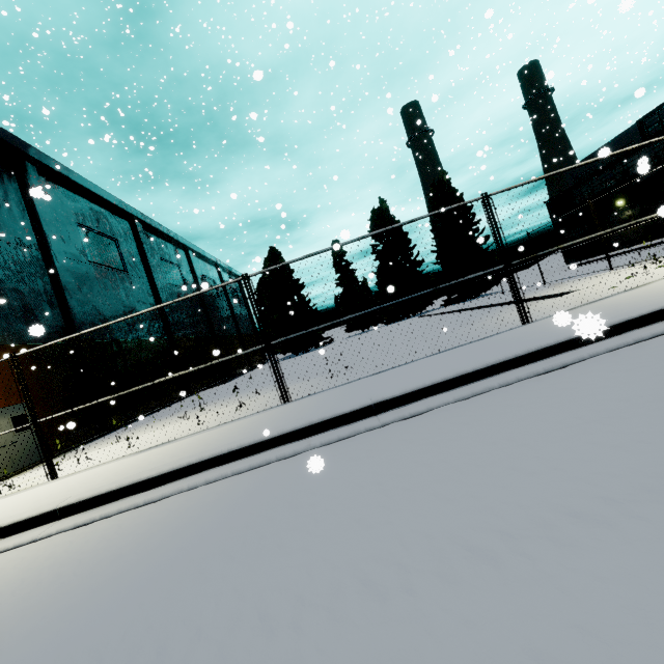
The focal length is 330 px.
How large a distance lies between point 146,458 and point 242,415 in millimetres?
2055

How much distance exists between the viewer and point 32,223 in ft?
56.7

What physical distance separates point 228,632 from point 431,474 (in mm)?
1821

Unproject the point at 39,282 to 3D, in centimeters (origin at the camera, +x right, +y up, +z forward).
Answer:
(-1462, 247, 1662)

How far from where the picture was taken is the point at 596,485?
2.13 m

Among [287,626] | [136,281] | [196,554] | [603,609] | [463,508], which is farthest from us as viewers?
[136,281]

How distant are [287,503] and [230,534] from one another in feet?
1.86

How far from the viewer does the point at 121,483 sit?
16.3 feet

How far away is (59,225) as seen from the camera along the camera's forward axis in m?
19.3

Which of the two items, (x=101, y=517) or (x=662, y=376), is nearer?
(x=662, y=376)

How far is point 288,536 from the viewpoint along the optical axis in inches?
105

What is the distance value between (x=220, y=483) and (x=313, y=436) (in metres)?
1.40

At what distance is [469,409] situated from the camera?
4.15 meters

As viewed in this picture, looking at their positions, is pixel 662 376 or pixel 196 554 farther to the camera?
pixel 662 376

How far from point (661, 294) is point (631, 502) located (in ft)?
19.3

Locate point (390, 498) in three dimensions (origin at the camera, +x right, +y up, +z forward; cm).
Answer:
(49, -138, 275)

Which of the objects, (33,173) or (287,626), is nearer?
(287,626)

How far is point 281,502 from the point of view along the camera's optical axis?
3.32m

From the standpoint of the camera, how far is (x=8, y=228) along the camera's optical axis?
15875 mm

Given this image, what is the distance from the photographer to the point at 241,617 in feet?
6.57

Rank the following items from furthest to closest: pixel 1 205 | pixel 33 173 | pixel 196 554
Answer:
pixel 33 173 > pixel 1 205 > pixel 196 554

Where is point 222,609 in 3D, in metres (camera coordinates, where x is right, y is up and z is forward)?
(-0.70, -1.77, 2.12)

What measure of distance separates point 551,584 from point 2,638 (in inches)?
155
